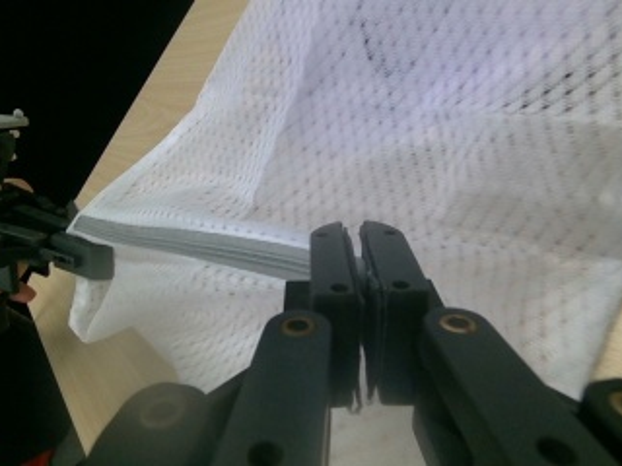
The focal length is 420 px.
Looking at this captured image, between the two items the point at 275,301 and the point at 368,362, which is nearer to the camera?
the point at 368,362

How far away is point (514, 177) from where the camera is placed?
0.147 m

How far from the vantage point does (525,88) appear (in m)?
0.147

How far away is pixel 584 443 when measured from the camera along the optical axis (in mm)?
46

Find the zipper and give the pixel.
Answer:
[284,257]

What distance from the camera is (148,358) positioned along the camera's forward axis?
275 millimetres

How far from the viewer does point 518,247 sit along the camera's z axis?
0.141 metres

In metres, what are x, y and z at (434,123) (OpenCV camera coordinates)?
(0.049, -0.044, 0.167)

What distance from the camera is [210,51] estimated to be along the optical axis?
1.394 feet

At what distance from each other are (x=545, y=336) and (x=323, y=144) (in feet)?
0.371

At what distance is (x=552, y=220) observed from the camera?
13.9 centimetres

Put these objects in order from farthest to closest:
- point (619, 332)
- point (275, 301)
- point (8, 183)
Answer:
point (8, 183), point (275, 301), point (619, 332)

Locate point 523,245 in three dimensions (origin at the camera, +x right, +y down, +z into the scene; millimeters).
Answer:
(71, 4, 141)

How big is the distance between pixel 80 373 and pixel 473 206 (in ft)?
1.048

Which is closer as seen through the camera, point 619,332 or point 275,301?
point 619,332

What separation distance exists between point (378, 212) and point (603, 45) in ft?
0.305

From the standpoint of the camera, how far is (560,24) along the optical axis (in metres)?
0.139

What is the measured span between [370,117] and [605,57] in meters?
0.084
